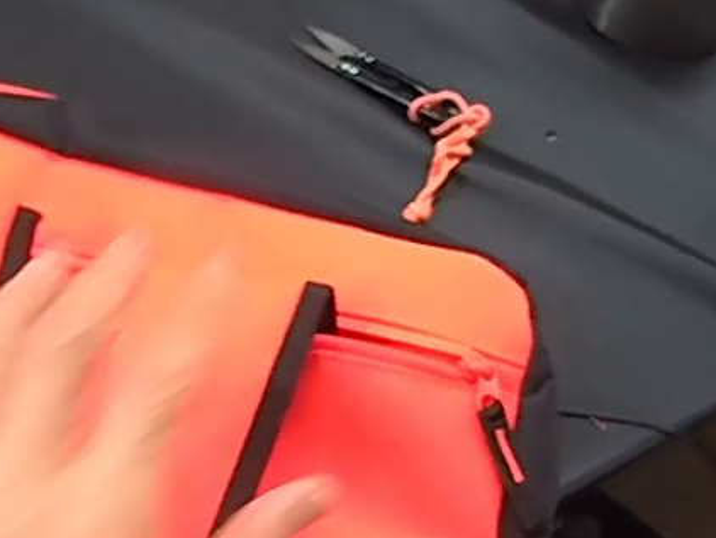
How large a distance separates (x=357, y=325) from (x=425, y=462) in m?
0.057

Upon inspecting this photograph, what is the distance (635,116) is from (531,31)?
0.236 ft

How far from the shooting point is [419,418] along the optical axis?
0.356m

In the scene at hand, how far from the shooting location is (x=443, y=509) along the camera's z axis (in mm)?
353

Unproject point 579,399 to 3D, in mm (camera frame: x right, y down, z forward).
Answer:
(104, 61, 448)

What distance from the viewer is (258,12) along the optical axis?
0.513m

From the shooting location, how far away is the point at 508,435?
14.00 inches

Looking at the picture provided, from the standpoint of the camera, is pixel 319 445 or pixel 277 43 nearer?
pixel 319 445

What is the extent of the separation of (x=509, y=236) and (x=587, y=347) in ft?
0.210

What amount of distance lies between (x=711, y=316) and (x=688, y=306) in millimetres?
12

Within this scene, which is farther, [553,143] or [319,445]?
[553,143]

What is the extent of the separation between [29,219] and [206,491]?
0.434 feet

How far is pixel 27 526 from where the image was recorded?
0.673 ft

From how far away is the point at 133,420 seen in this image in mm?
224

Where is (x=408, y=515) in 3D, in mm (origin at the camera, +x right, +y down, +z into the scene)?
(19, 91, 351)

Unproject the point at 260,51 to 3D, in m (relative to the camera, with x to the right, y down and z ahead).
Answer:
(-0.052, -0.115, 0.507)

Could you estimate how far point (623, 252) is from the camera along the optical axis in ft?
1.492

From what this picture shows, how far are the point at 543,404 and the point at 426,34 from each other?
23.1cm

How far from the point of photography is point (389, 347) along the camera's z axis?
1.177 ft

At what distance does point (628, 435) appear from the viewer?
413mm
